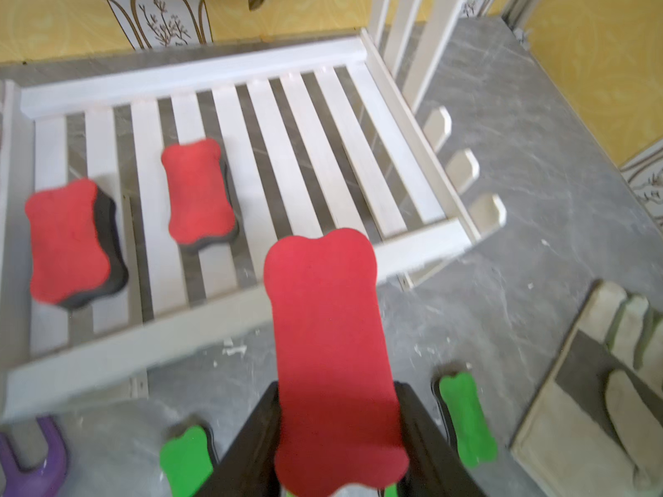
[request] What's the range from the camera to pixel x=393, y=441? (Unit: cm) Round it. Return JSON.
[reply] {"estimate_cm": 9}
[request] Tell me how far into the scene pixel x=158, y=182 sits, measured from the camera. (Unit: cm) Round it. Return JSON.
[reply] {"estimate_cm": 20}
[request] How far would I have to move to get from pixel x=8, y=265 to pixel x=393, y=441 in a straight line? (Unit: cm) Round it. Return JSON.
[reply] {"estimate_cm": 22}
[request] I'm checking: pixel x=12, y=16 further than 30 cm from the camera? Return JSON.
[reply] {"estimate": true}
